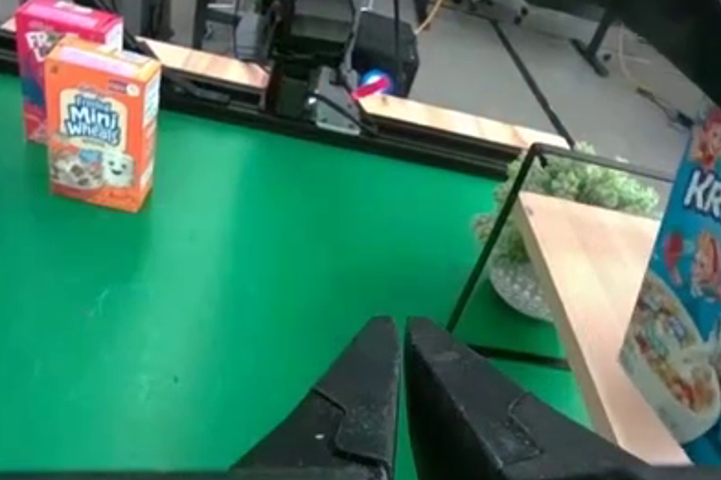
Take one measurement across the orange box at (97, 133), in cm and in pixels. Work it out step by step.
Real span ≈ 12.8 cm
Endpoints: (93, 202), (104, 46)
Span in pixels = √((104 - 93)² + (202 - 46)²) = 156 px
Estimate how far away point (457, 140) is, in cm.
74.2
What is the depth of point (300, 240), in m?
0.535
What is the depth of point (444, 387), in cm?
7.8
